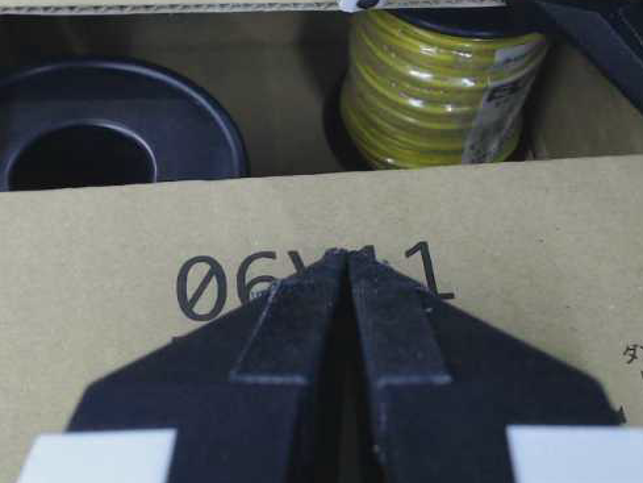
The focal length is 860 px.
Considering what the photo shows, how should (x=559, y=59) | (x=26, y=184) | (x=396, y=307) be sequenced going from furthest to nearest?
(x=559, y=59)
(x=26, y=184)
(x=396, y=307)

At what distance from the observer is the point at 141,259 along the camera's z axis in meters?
0.150

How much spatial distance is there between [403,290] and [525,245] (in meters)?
0.036

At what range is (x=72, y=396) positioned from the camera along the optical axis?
136mm

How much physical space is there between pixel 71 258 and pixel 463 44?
0.527ft

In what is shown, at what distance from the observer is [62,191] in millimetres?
156

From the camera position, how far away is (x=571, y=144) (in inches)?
12.03

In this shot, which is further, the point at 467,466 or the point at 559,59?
the point at 559,59

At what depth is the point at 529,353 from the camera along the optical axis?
10.5 centimetres

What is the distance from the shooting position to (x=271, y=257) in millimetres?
152

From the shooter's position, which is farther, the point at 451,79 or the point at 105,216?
the point at 451,79

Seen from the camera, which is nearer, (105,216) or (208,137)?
(105,216)

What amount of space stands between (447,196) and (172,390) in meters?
0.082

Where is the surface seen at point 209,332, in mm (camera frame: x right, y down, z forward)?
(-15, 12, 114)

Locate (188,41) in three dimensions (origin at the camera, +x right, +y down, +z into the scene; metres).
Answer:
(-0.055, -0.083, 0.356)

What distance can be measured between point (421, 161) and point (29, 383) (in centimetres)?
20.6

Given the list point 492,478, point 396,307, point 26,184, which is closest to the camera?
point 492,478

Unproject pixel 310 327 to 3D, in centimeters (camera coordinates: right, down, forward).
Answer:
(-0.1, 1.2, 11.9)

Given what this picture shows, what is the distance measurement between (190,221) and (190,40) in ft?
0.717

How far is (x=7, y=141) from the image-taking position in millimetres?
218

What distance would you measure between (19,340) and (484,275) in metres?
0.080

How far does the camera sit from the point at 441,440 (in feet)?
0.275

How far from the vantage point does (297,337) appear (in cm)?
11.5
